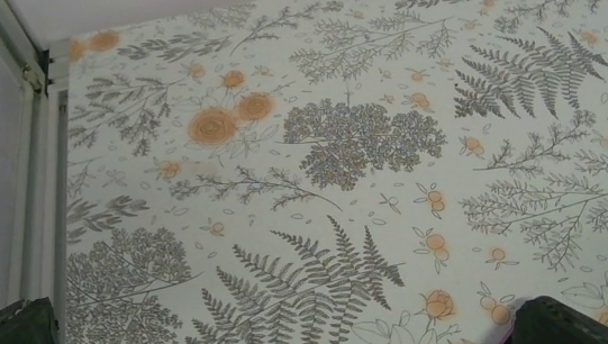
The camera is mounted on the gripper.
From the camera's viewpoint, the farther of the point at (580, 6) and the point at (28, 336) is the point at (580, 6).
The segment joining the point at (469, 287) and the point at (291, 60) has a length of 24.4 centimetres.
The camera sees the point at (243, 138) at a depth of 39.9 centimetres.
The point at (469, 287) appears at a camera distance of 33.4 centimetres.
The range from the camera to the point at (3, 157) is 41.8 centimetres.
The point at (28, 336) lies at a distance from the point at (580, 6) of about 54.9 centimetres.
